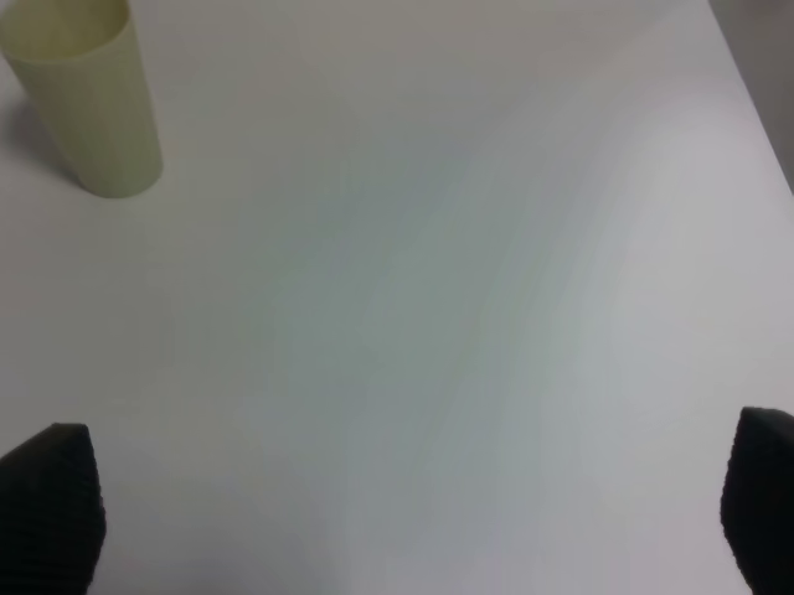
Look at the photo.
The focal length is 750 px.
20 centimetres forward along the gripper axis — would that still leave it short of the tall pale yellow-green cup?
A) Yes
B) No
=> A
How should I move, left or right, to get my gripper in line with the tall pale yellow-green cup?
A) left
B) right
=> A
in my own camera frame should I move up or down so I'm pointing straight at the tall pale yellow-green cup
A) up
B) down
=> A
